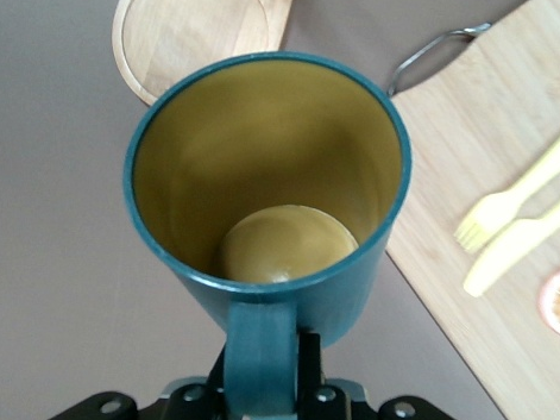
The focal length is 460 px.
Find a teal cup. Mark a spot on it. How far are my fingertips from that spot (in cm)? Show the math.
Where the fingertips would meet: at (272, 378), depth ≈ 16.4 cm
Teal cup: at (266, 177), depth ≈ 20.6 cm
Ahead = object depth - fingertip depth = 20.6 - 16.4 = 4.2 cm
Right of the fingertips ≈ -0.5 cm
Down from the fingertips ≈ -7.4 cm
Straight-line distance = sqrt(ahead^2 + right^2 + down^2) = sqrt(4.2^2 + (-0.5)^2 + (-7.4)^2) = 8.5 cm
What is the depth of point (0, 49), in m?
0.385
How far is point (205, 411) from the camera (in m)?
0.111
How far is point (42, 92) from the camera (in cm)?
38.5
